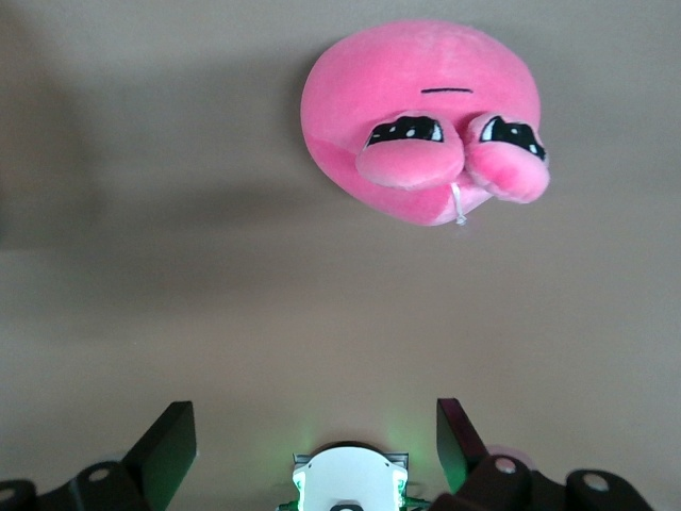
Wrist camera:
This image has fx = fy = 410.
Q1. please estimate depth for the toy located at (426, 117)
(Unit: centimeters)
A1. 24.8 centimeters

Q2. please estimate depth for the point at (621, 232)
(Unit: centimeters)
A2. 45.1 centimeters

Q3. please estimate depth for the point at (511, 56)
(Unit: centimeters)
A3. 30.7 centimeters

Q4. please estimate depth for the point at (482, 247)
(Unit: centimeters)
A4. 46.6 centimeters

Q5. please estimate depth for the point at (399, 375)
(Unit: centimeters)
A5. 57.0 centimeters

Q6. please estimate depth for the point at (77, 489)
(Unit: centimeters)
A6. 9.8 centimeters

